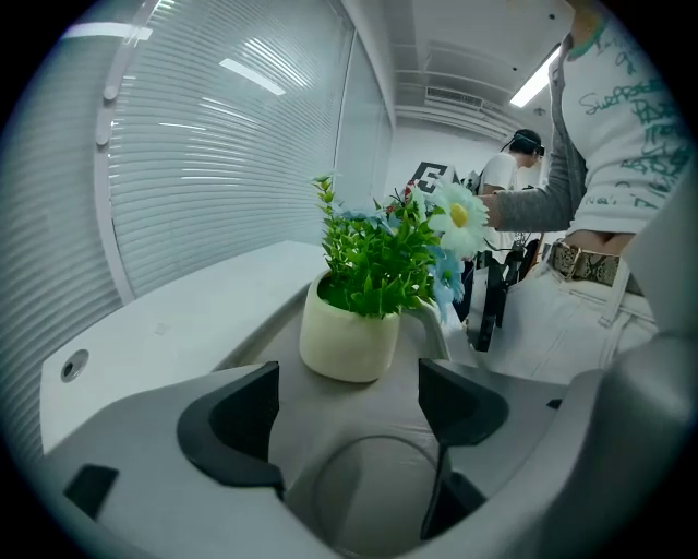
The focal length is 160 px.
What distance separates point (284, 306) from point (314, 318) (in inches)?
4.42

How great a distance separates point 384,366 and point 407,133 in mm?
3676

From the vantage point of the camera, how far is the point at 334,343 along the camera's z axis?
0.437ft

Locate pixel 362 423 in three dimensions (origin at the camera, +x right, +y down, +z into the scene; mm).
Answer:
(12, 123, 115)

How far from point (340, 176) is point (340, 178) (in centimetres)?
2.1

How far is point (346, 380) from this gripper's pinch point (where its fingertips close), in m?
0.055

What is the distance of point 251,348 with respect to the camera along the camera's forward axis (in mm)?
163

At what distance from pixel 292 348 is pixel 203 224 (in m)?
0.492

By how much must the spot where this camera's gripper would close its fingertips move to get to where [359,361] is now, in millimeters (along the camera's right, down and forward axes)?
(1, 18, 26)

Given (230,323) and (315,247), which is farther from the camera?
(315,247)

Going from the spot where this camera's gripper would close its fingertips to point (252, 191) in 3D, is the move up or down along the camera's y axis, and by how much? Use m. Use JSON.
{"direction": "up", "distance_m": 0.381}

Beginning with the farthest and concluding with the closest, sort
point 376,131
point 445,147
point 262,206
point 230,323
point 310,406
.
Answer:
point 445,147 > point 376,131 > point 262,206 > point 230,323 > point 310,406

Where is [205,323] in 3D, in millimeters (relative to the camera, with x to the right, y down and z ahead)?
(-212, 64, 194)

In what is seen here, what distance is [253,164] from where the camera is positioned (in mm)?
468

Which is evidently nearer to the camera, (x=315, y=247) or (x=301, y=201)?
(x=315, y=247)

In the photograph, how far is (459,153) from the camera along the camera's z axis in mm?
2186

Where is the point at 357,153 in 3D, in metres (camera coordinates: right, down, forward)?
(0.071, -1.106, 1.220)

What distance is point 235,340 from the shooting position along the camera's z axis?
18.1cm

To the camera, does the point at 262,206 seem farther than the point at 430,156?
No

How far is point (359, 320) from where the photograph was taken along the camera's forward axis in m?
0.125

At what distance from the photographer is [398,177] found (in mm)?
2638

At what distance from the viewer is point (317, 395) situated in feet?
0.441

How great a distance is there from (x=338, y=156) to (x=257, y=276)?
1042 millimetres

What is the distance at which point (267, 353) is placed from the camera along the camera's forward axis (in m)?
0.167

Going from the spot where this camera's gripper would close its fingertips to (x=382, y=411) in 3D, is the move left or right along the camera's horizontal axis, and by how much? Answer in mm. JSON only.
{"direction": "right", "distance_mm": 23}

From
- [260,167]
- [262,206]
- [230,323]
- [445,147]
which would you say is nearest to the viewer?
[230,323]

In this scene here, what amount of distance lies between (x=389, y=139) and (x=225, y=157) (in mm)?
2898
